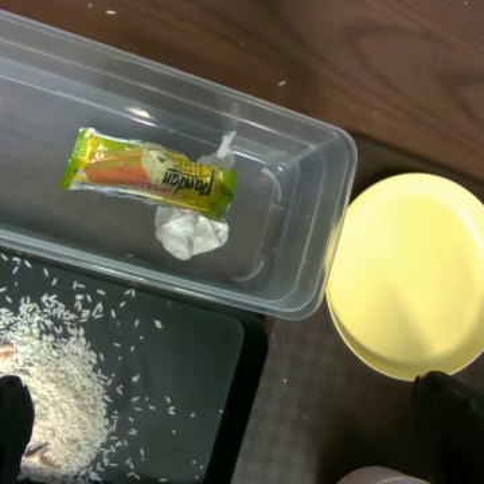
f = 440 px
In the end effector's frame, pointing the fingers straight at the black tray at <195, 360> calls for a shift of 1.9 cm to the left and 18.4 cm down.
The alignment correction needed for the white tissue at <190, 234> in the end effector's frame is 2.2 cm to the left and 7.2 cm down.
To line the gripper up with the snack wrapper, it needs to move 6.6 cm to the left.
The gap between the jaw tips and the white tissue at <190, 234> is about 25.1 cm.
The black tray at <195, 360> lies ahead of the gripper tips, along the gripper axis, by 22.2 cm.
